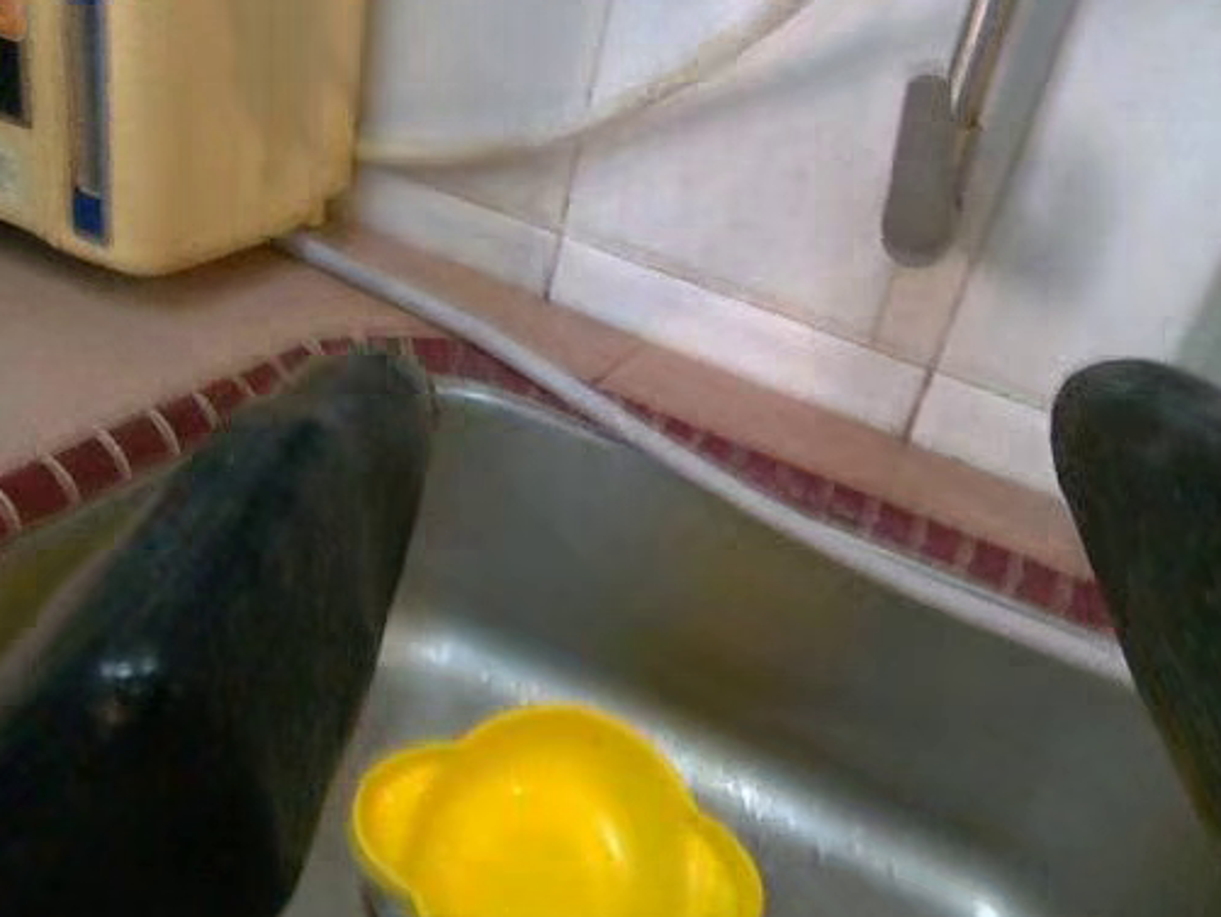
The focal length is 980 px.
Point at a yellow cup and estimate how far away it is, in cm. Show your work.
Pixel: (548, 845)
Edge pixels: (351, 818), (718, 821)
Apparent size = √((718 − 351)² + (821 − 818)²) = 367 px
Real size ≈ 13.1 cm
Depth = focal length × real size ÷ apparent size = 980 × 13.1 ÷ 367 = 35.0 cm
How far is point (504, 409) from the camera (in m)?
0.409
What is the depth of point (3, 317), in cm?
35.9
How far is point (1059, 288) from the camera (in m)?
0.409
